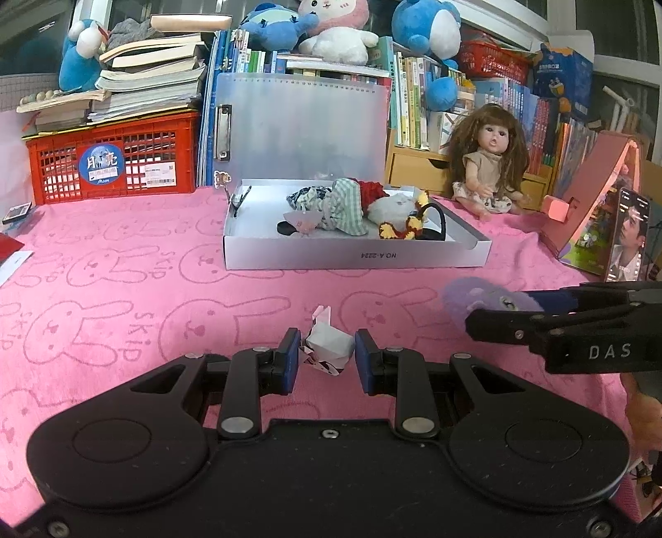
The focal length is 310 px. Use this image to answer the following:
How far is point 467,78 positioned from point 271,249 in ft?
2.296

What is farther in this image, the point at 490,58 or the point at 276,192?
the point at 490,58

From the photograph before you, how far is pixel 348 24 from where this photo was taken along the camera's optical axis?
0.511 m

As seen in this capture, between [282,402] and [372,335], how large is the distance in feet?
0.289

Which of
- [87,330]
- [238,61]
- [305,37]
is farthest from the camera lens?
[305,37]

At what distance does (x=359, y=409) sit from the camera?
16.4 cm

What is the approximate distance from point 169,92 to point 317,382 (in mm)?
487

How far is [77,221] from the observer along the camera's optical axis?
349mm

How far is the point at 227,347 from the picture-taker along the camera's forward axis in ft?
0.640

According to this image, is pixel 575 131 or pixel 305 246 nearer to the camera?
pixel 305 246

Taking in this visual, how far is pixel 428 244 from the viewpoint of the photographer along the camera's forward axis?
30.6 centimetres

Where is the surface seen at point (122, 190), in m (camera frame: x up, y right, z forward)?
(0.127, -0.376, 0.458)

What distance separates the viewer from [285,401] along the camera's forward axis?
0.538ft

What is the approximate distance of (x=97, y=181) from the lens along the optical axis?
0.436 metres

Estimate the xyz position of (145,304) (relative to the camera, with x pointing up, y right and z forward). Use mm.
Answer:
(-36, -151, 220)

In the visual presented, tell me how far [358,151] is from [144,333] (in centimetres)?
47.6

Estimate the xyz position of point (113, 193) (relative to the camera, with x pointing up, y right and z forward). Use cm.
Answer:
(12.4, -39.6, 45.4)

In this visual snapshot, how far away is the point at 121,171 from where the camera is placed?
444 millimetres

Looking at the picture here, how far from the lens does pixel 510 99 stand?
58.8 cm

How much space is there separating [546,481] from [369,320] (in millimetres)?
204

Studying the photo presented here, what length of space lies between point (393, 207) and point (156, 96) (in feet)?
1.378

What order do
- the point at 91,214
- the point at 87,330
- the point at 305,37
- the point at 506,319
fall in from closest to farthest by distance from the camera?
the point at 506,319
the point at 87,330
the point at 91,214
the point at 305,37
